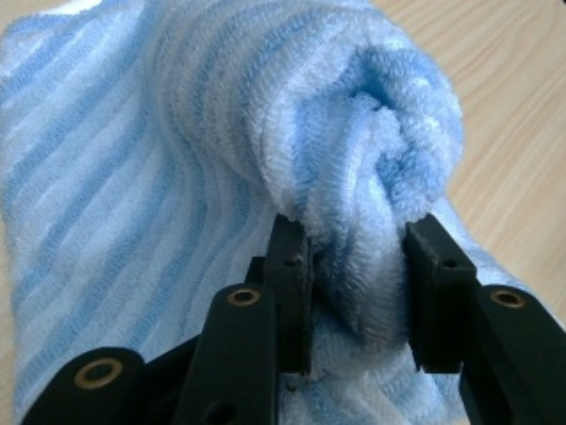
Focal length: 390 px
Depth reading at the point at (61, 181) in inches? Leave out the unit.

4.4

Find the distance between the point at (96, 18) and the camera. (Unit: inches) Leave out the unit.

5.4

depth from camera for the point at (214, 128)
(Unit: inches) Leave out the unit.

3.8

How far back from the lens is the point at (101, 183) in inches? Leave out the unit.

4.5

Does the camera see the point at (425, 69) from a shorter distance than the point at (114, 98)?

Yes

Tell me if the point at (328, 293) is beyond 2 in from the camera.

Yes

